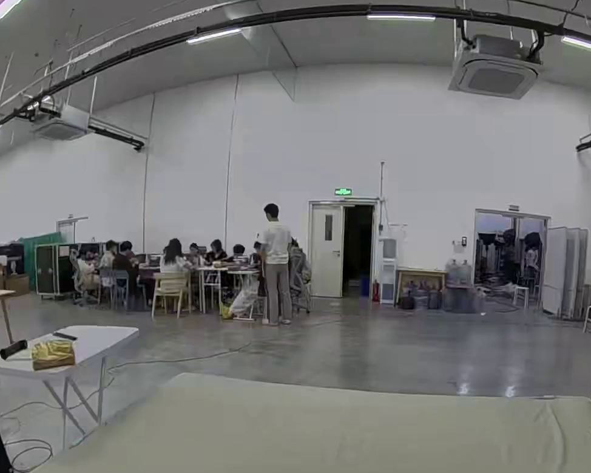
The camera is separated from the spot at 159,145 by 814cm.
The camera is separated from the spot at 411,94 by 663cm.
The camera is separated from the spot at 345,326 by 466cm.
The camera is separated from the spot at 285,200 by 723cm.
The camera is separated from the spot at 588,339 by 360cm.
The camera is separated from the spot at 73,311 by 556cm.
